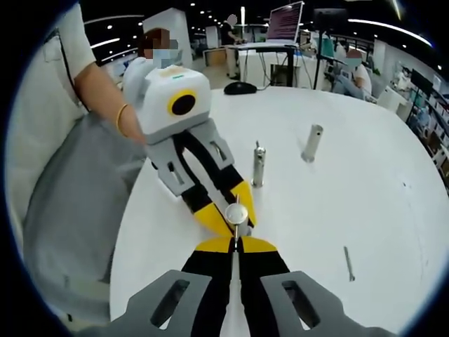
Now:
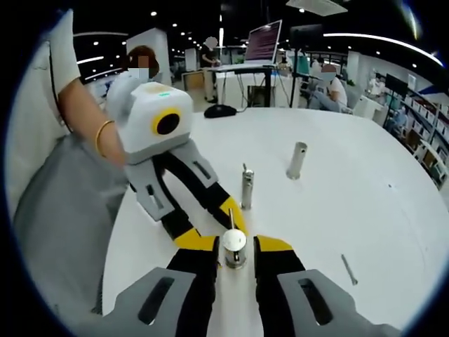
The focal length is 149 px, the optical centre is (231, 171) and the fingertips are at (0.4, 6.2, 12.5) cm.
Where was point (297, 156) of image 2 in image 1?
[312, 138]
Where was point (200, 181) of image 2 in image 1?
[215, 162]
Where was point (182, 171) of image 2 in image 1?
[199, 151]
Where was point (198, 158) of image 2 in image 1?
[216, 138]
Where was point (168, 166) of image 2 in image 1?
[186, 144]
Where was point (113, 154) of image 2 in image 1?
[133, 134]
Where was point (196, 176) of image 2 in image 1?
[211, 157]
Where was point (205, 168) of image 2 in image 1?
[221, 148]
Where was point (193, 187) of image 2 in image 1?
[209, 167]
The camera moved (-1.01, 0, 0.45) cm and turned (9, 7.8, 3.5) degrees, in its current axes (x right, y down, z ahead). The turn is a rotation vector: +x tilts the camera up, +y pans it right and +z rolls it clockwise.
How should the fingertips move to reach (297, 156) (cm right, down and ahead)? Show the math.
Match in image 1: (312, 138)
Lens distortion: too large to triangulate
Estimated depth ≈ 21.8 cm
Right of the camera ≈ 10.3 cm
Down from the camera ≈ -2.3 cm
Offset = (right, down, depth) − fingertips = (10.3, -2.3, 21.8) − (0.4, 6.2, 12.5) = (9.9, -8.5, 9.3) cm
Between the fingers? no
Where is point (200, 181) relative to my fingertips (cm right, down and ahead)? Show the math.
Match in image 1: (215, 162)
Lens distortion: small
Corrected for the turn = (215, 162) rotated by (-9, -7.8, -3.5) degrees = (194, 187)
Disparity in x = 194 − 200 = -6 px, too small to triangulate
Estimated depth ≈ 15.0 cm
Right of the camera = (x − centre x) × depth / focal length = (200 − 231) × 15.0 / 149 = -3.1 cm
Down from the camera = (y − centre y) × depth / focal length = (181 − 171) × 15.0 / 149 = 1.0 cm
Offset = (right, down, depth) − fingertips = (-3.1, 1.0, 15.0) − (0.4, 6.2, 12.5) = (-3.5, -5.2, 2.5) cm
Between the fingers? no
